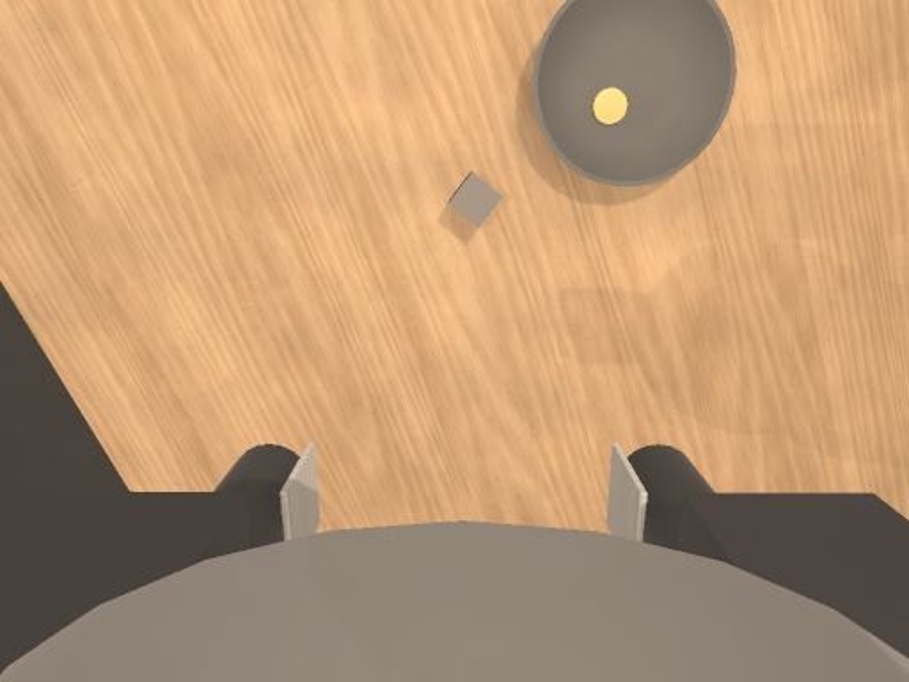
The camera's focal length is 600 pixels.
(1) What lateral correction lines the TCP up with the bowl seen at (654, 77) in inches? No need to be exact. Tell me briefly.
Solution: Roughly 4in right for the bowl seen at (654, 77).
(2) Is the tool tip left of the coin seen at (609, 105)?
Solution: Yes
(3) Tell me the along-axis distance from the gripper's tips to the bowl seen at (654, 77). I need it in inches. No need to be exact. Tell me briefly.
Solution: 11in or so.
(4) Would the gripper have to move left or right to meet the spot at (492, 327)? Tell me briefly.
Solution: right
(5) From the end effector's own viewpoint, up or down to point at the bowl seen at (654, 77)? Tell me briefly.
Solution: Go up.
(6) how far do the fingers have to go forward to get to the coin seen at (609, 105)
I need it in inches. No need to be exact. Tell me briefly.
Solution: Something like 11in.
